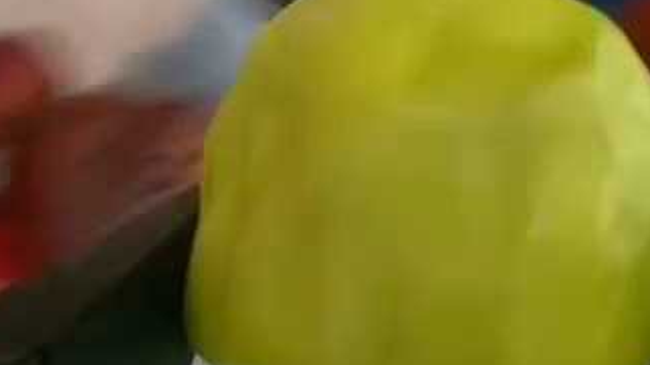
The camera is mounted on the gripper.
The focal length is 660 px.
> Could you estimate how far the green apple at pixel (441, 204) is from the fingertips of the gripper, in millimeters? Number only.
35
